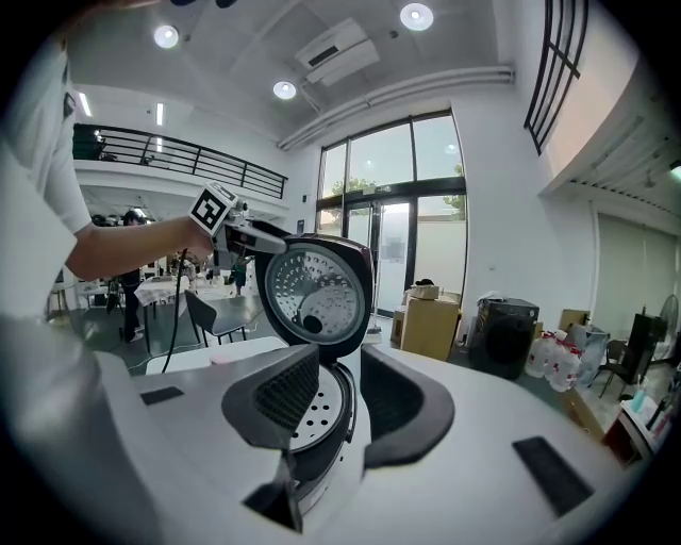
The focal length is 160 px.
- I want to know how far the spot at pixel [402, 292] is from the camera.
- 298 cm
- Could you estimate how far the spot at pixel [327, 202] is from the camera?
- 400 cm
- So how far is the spot at pixel [327, 202] from the spot at pixel [416, 191]?
- 221 cm
- What's the distance to the spot at pixel [313, 124] from the camera position?
- 336 cm
- Is the spot at pixel [416, 191] farther from the camera than the spot at pixel [359, 221], or is it the other way around?
- the spot at pixel [359, 221]
- depth of the spot at pixel [451, 134]
- 224 cm
